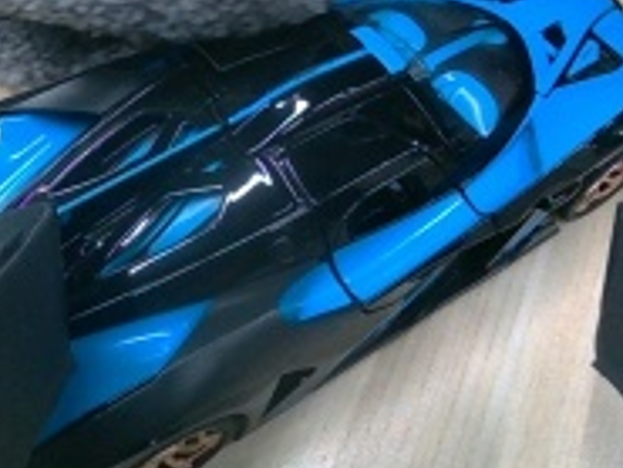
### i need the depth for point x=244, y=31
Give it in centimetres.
Roughly 12.4 centimetres.

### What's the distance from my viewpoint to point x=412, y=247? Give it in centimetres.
Roughly 11.5 centimetres.

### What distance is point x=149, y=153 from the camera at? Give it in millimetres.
Roughly 113 millimetres.

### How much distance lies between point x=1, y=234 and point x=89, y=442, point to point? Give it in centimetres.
Roughly 2.7 centimetres.

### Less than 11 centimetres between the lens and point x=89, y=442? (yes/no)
Yes.

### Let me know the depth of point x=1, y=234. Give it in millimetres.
Roughly 77 millimetres.

